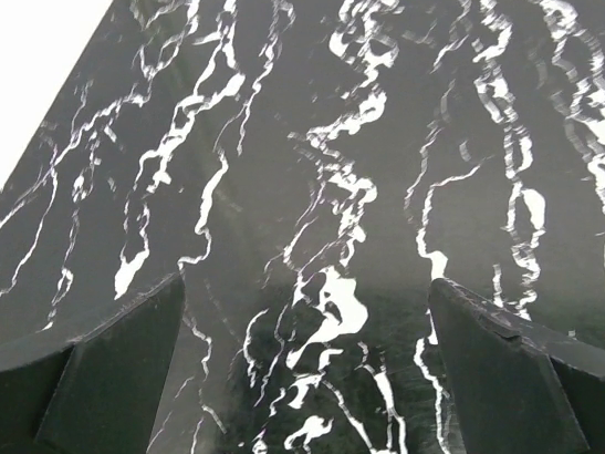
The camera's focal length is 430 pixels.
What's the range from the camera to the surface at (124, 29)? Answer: approximately 15.1 in
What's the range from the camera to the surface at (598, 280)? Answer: approximately 8.8 in
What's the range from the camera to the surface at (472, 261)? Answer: approximately 9.3 in
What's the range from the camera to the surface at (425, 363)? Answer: approximately 8.3 in
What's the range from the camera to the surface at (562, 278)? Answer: approximately 8.9 in
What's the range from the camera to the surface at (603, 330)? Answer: approximately 8.2 in
